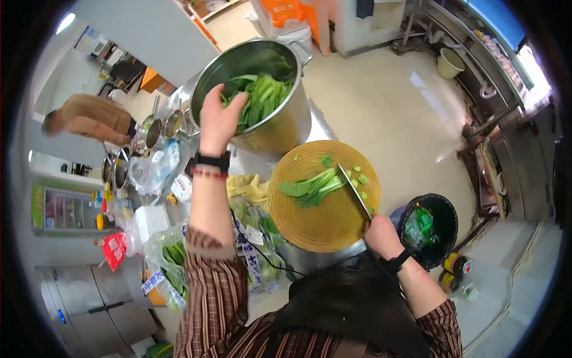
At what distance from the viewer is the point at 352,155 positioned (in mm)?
541

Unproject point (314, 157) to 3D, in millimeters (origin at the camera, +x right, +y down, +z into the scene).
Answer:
(80, -80, 557)

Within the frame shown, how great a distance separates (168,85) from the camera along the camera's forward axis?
1.396 metres

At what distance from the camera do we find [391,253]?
0.338 m

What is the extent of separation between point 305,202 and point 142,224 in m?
0.715

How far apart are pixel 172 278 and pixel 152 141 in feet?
2.645

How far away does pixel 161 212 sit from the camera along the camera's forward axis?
27.37 inches

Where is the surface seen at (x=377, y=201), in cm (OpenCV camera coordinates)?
(26.8, 5.4, 50.7)

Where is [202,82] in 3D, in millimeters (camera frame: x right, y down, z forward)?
(-254, -296, 436)

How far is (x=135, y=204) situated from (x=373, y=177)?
1343 mm

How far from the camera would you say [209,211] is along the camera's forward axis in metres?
0.286

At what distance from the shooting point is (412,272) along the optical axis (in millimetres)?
281

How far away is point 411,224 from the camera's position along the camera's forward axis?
966mm

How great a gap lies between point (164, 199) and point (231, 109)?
76.9 centimetres

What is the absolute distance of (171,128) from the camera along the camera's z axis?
78.5 centimetres

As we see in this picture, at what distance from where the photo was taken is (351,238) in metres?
0.511

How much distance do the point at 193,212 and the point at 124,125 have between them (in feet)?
5.133

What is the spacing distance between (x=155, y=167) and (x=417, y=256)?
4.637 ft
